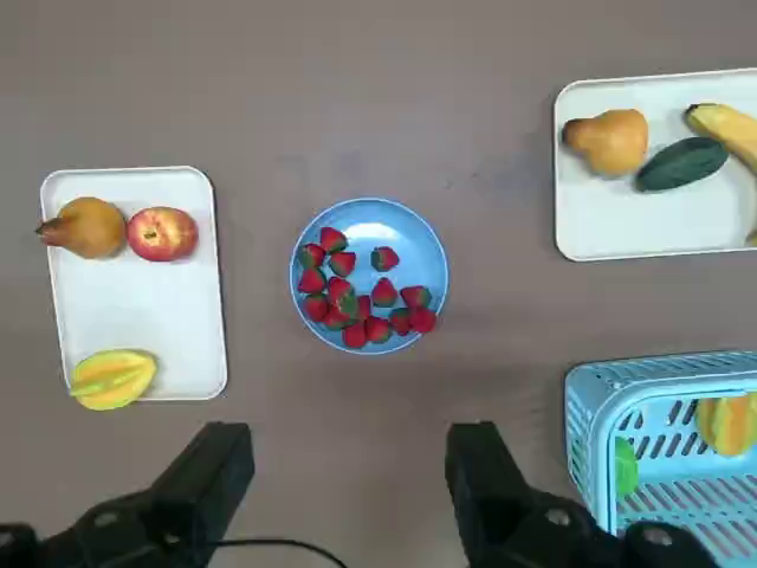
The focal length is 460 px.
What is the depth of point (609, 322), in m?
0.604
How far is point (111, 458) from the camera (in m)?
0.639
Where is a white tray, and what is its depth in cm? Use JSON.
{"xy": [124, 301], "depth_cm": 60.4}
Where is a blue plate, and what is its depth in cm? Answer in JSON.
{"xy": [371, 221], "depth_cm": 58.3}
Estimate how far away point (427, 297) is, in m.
0.572
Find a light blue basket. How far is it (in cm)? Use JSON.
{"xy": [640, 401], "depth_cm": 43.7}
